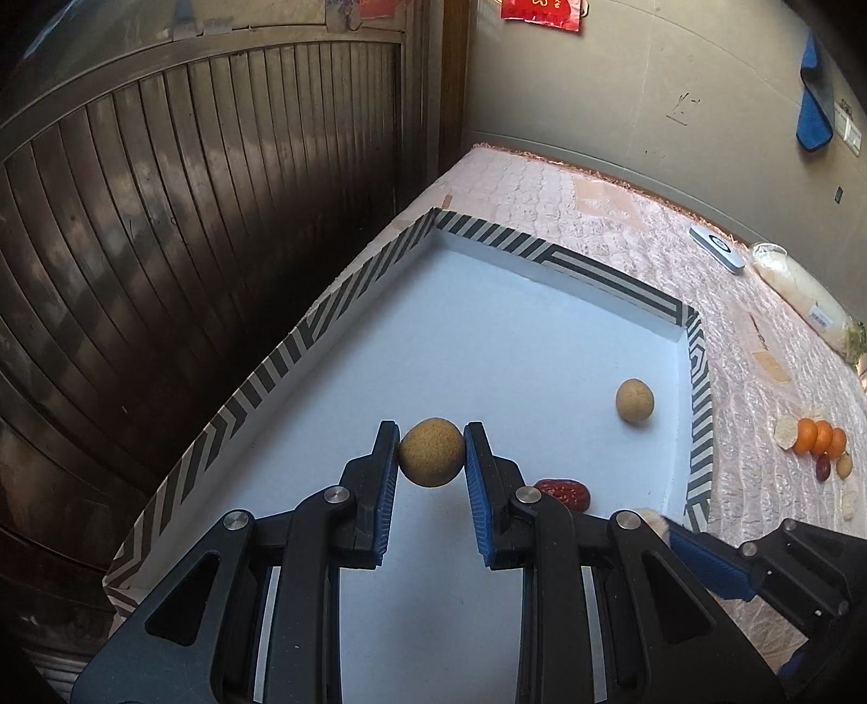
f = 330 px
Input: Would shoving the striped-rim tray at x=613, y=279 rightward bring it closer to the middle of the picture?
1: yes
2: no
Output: 2
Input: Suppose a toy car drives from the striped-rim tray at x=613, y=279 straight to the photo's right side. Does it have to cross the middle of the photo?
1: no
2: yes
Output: 1
